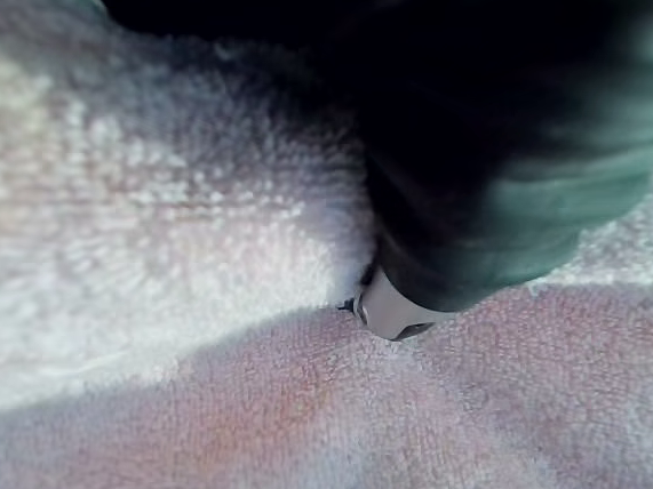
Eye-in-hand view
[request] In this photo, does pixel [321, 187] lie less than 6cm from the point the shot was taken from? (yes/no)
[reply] no
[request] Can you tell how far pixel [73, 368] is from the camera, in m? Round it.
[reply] 0.08m
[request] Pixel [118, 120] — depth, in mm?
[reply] 67mm
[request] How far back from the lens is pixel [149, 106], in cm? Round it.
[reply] 7cm
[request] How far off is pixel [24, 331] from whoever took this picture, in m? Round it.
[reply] 0.07m
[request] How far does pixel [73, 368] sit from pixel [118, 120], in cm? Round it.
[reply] 5cm
